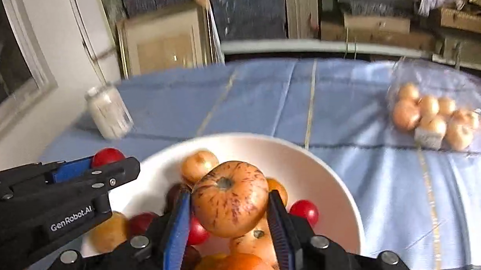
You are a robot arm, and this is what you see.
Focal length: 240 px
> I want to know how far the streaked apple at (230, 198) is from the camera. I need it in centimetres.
Around 10.3 centimetres.
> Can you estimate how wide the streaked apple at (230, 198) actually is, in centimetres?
Around 3.9 centimetres.
